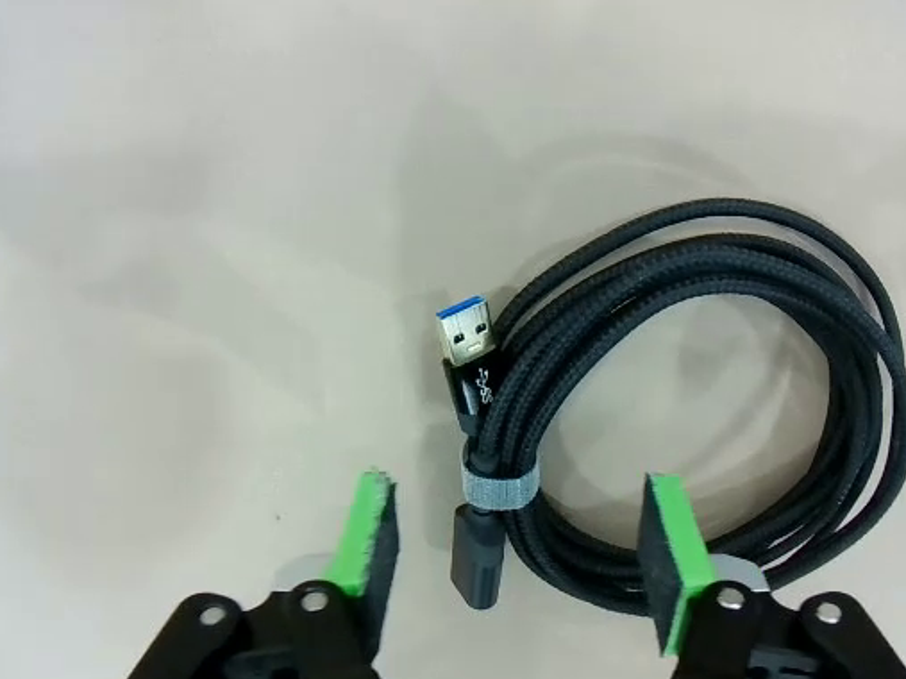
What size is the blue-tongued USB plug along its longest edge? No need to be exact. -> It measures roughly 1 inch.
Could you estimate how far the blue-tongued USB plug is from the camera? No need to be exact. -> Close to 6 inches.
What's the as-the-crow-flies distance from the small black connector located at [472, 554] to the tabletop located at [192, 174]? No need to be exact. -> About 5 inches apart.
